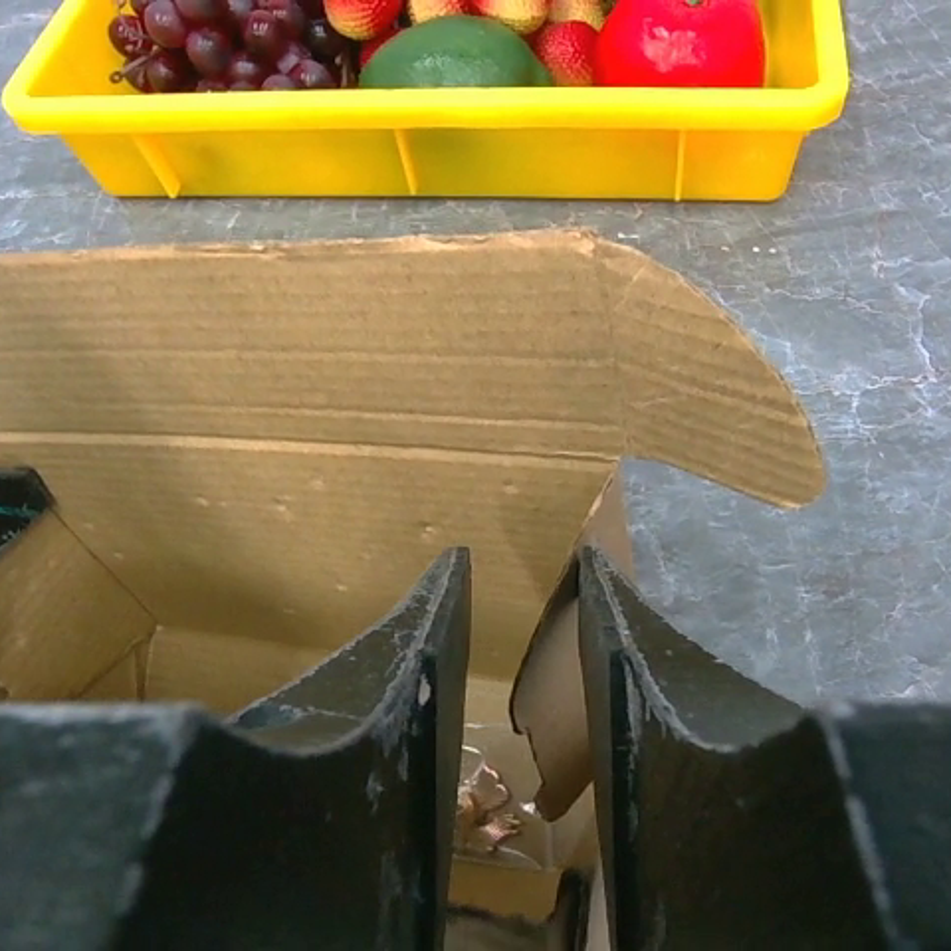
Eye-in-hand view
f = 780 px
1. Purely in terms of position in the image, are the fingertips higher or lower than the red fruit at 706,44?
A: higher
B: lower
B
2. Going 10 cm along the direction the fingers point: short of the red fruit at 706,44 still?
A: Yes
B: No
A
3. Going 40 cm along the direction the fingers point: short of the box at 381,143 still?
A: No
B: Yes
A
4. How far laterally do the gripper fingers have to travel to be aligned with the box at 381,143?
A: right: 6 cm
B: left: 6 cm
B
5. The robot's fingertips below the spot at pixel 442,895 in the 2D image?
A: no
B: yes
A
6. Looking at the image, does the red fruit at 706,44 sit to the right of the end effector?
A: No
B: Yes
B
